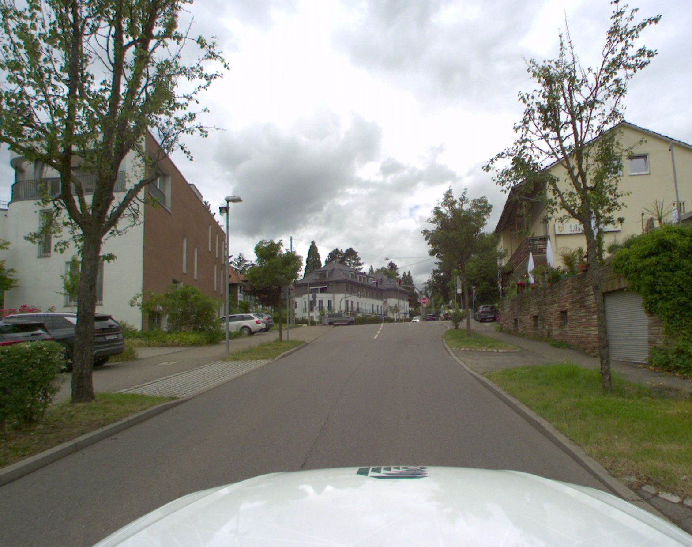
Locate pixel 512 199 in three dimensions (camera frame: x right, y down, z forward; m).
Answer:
(2.86, -1.23, 7.15)

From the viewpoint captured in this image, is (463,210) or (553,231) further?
(553,231)

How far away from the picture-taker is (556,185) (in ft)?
21.2

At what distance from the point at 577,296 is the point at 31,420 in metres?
14.4

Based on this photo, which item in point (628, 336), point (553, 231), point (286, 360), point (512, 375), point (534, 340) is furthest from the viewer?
point (553, 231)

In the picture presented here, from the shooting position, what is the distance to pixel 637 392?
5.58 meters

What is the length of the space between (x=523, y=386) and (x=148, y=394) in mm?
6622

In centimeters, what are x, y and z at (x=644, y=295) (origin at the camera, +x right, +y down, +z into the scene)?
(712, 51, 952)

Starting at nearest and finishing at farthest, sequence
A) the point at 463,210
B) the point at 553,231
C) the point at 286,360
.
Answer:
the point at 286,360 < the point at 463,210 < the point at 553,231

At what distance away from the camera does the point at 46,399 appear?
6.14 m

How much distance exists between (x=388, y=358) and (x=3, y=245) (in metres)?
27.1

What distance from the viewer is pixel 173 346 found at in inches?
779

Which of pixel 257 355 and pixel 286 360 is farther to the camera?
pixel 257 355

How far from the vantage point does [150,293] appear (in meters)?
20.5

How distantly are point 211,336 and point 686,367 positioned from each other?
19001mm

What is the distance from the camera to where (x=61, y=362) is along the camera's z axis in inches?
247

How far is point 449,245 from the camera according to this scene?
18.1 metres

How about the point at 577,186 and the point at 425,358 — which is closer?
the point at 577,186

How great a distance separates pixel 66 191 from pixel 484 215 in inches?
578

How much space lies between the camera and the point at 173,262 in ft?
93.8

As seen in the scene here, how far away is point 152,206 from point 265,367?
18.1 feet

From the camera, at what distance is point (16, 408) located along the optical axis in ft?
18.8

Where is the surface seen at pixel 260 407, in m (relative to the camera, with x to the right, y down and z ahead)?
(-1.36, 2.17, 7.03)
